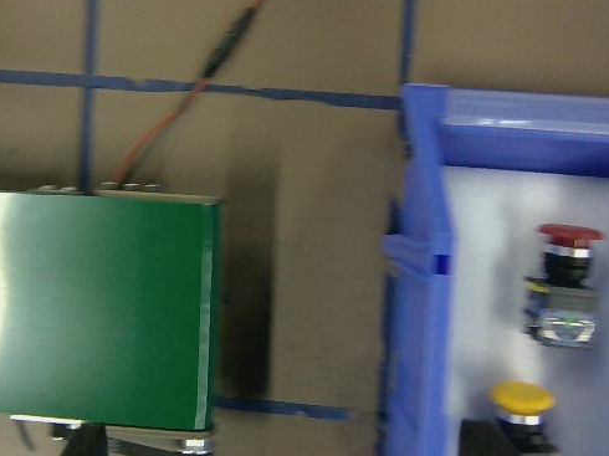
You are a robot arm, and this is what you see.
> In the gripper frame, where vertically is the red button @ (x=567, y=234) compared with the gripper's line of pointing? Give it in centimeters. Use signs: + is up.
+3.3
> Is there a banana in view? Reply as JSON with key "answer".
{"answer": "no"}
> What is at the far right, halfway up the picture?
a red push button
> What's the forward offset of the red button @ (x=567, y=234) from the fingertips along the tool axis? Give it in centimeters.
22.6
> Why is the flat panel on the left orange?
The flat panel on the left is green, not orange.
